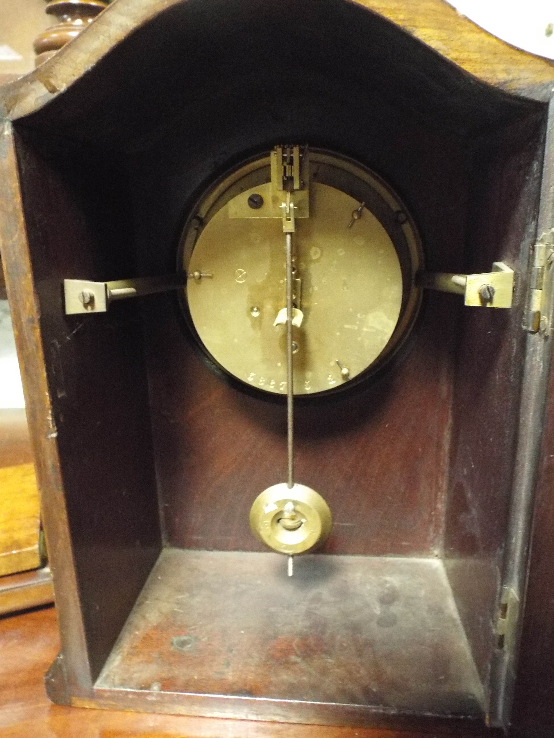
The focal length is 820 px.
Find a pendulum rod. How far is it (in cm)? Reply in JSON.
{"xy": [289, 375], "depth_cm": 33.5}
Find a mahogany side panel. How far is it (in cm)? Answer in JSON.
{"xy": [488, 380], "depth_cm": 30.9}
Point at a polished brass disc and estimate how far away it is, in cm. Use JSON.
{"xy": [326, 280], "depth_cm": 34.7}
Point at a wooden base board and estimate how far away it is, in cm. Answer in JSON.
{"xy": [292, 641], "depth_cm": 33.7}
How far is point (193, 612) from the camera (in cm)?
35.7
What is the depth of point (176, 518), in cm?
40.1
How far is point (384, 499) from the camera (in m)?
0.385
